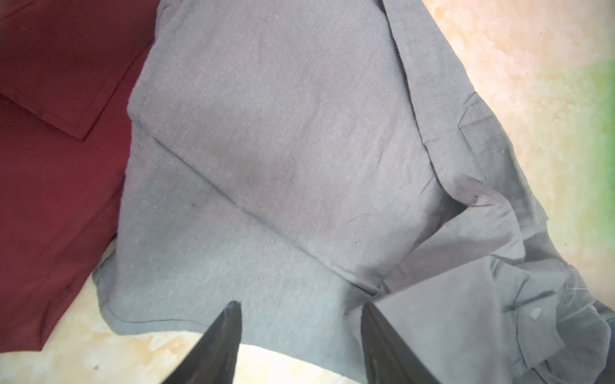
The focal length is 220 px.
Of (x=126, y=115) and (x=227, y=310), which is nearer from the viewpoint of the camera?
(x=227, y=310)

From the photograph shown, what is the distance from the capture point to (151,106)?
125 millimetres

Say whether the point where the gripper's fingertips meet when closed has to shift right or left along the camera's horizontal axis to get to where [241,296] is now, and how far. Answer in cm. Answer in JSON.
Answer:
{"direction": "left", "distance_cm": 4.8}

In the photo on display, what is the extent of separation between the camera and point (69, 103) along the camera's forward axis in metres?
0.129

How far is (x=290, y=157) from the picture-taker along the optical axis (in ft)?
0.644

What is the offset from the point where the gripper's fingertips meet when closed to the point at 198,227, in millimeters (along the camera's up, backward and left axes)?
(25, -73, 78)

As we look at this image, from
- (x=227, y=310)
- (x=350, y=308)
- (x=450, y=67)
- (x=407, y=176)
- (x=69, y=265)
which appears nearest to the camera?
(x=227, y=310)

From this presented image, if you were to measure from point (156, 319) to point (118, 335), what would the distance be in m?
0.027

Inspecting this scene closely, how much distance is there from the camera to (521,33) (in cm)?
30.5

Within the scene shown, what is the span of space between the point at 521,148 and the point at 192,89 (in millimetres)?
411

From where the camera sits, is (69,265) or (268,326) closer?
(69,265)

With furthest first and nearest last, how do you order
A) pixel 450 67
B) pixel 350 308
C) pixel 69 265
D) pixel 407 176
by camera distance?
1. pixel 450 67
2. pixel 407 176
3. pixel 350 308
4. pixel 69 265

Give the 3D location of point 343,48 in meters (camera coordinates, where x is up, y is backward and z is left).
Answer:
(0.134, -0.214, -0.044)

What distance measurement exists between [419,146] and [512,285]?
0.556 feet

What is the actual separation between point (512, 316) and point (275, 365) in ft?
0.839

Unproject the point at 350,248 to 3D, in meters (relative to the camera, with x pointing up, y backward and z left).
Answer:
(-0.053, -0.213, -0.051)

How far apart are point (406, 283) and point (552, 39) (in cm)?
42.6

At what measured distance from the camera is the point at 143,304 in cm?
15.6

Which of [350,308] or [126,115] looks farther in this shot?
[350,308]

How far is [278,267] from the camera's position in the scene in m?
0.192

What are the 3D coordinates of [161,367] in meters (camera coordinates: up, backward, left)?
(-0.127, -0.165, 0.106)

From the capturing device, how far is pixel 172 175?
5.65 inches

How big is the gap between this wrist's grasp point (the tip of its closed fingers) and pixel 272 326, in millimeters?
116

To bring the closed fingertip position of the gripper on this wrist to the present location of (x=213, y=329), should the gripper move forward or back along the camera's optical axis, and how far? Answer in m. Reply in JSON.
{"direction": "back", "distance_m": 0.018}

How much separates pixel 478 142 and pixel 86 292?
1.341 feet

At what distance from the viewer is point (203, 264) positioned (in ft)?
0.570

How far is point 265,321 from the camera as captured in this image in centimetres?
18.9
